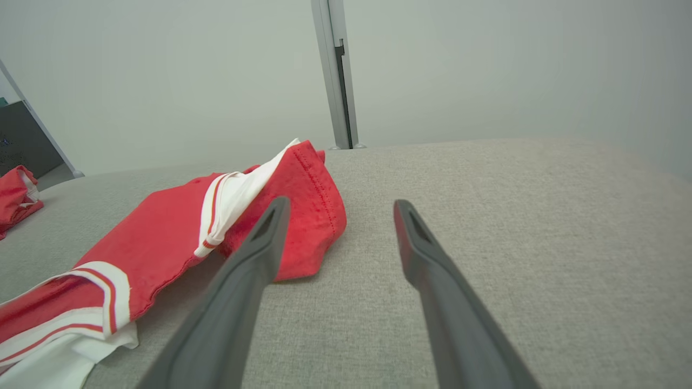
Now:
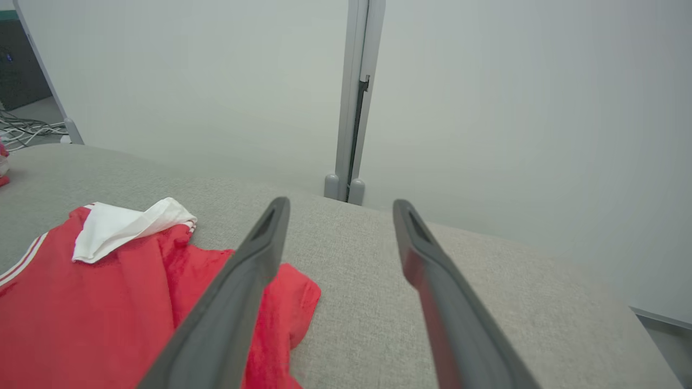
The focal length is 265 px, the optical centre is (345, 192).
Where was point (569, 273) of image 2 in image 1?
[573, 140]
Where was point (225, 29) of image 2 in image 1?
[203, 39]
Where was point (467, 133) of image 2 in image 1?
[447, 67]
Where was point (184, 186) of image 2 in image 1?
[203, 169]
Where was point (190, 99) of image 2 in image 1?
[186, 115]
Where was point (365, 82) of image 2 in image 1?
[340, 46]
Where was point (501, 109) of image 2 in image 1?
[471, 33]
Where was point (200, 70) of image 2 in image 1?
[190, 84]
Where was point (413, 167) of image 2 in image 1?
[406, 116]
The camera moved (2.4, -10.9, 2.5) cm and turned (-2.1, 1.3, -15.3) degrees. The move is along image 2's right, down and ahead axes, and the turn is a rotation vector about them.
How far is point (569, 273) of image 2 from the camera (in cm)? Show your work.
In image 1: (573, 140)
Lens distortion: too large to triangulate
Depth by eye ≈ 34.5 cm
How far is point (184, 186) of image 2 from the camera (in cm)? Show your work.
In image 1: (203, 169)
Lens distortion: small
Corrected for the turn = (203, 169) rotated by (2.1, -1.3, 15.3) degrees = (207, 121)
Shift in y = 121 - 186 = -65 px
Pixels from centre = 121 - 192 = -71 px
Depth = (focal length × move down - pixels from centre × move ahead) / shift = (265 × (-10.9) - (-71) × 2.5) / (-65) = (-2888.5 - (-177.5)) / (-65) = -2711 / (-65) = 41.7 cm
